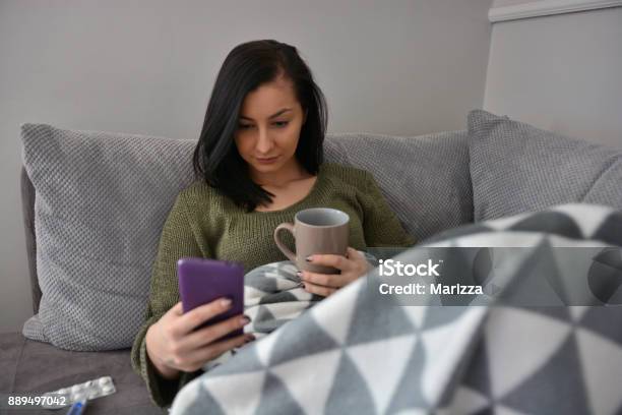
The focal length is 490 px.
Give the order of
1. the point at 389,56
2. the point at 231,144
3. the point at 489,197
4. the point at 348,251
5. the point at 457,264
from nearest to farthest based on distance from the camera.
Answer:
the point at 457,264 → the point at 348,251 → the point at 231,144 → the point at 489,197 → the point at 389,56

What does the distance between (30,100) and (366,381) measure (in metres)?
1.15

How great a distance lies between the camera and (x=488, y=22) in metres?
1.70

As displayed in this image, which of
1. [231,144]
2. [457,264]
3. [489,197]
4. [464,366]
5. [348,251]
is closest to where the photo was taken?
[464,366]

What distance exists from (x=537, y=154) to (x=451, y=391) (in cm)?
86

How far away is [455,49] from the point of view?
1689 millimetres

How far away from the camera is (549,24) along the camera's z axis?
1.49 meters

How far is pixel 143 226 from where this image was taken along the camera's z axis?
1065mm

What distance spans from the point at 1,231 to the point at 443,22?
148cm

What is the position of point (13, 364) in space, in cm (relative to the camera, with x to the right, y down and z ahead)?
(-58, 31, 97)

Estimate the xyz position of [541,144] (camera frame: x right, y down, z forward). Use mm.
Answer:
(550, -149, 1184)

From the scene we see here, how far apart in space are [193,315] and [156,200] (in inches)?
21.2

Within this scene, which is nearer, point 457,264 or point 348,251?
point 457,264

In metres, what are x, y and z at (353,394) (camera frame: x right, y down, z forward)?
(0.05, 0.21, 0.56)

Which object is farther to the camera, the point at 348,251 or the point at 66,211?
the point at 66,211

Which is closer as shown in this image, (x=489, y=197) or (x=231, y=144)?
(x=231, y=144)

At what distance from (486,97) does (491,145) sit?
621 mm

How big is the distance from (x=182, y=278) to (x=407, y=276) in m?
0.27

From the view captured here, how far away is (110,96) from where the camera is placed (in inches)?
52.3

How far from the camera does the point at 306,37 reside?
4.86 feet

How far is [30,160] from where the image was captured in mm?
1007

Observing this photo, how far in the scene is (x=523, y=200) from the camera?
1143mm

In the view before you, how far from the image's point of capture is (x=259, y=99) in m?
0.96
